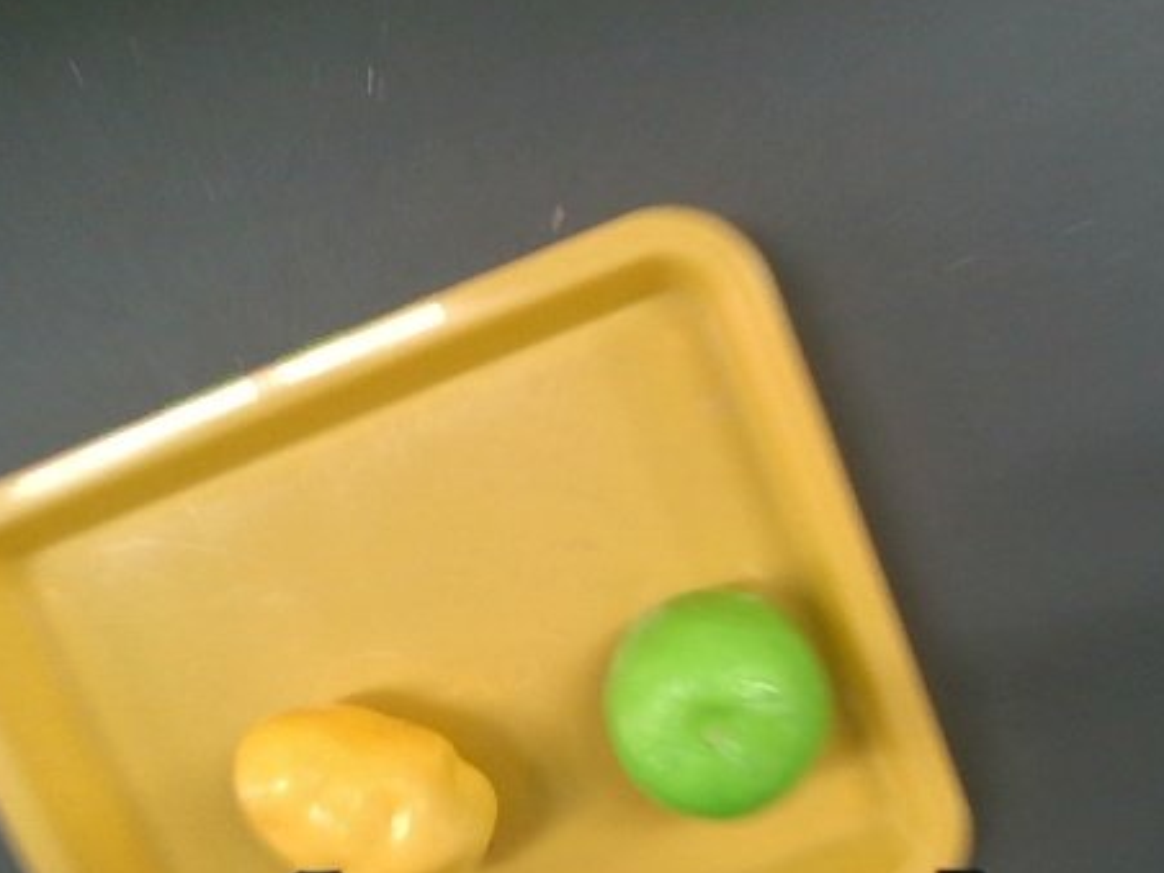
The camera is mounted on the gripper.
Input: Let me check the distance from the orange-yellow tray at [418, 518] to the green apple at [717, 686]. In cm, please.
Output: 13.2 cm.
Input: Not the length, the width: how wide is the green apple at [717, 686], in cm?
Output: 6.9 cm.
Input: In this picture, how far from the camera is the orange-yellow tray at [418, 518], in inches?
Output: 14.3 in.
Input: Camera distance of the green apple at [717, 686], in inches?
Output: 12.0 in.
